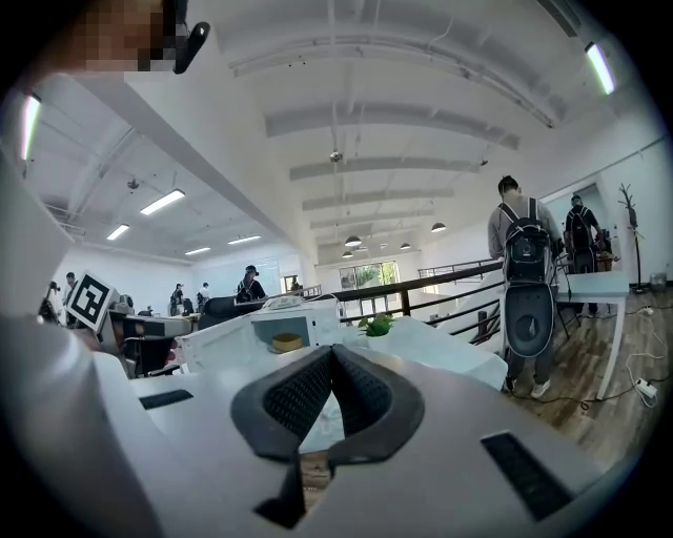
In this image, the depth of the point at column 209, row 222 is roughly 4.80 metres.
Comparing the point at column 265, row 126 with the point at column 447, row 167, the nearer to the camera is the point at column 265, row 126.
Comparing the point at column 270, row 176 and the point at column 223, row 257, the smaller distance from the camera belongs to the point at column 270, row 176.
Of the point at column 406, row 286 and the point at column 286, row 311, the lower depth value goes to the point at column 286, row 311.
